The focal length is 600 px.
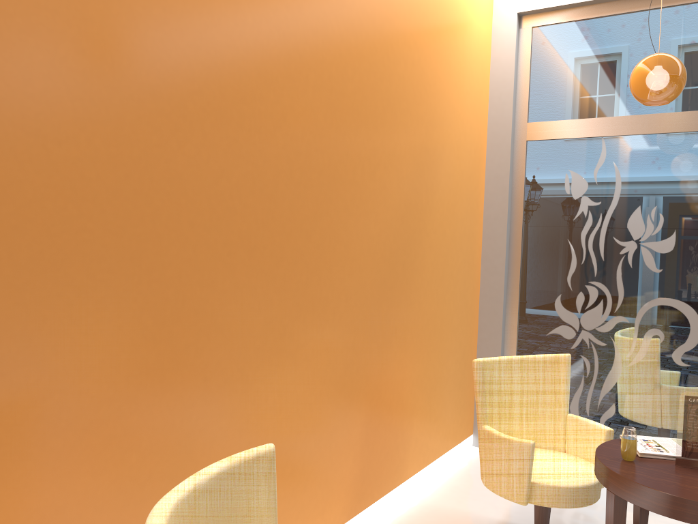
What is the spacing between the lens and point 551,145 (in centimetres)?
473

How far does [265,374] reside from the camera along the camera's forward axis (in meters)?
2.62

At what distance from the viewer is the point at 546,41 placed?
475cm

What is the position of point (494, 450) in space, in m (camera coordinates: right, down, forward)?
(0.75, 0.97, 3.10)

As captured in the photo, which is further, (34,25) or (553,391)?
(553,391)

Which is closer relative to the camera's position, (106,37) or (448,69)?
(106,37)

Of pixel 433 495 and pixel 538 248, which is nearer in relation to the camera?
pixel 433 495

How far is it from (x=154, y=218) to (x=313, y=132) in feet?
3.37

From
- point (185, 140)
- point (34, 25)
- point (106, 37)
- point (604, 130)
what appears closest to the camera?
point (34, 25)

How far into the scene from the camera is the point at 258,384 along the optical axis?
259 centimetres

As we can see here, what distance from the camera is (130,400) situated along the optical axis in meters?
2.02

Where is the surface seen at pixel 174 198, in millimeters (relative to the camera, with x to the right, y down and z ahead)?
(-618, -225, 2137)

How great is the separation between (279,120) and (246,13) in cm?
44

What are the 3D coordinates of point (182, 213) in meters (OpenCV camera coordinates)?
(-0.60, -0.18, 2.17)

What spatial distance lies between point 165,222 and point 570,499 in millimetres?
2340

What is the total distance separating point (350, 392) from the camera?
324 cm

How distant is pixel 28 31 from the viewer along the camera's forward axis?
167 cm

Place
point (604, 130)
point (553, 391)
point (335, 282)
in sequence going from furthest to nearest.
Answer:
1. point (604, 130)
2. point (553, 391)
3. point (335, 282)

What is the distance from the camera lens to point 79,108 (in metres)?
1.81

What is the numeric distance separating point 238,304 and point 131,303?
53cm

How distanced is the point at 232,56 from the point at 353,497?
236 cm

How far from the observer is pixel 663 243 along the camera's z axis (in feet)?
14.2

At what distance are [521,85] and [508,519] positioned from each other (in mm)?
3227
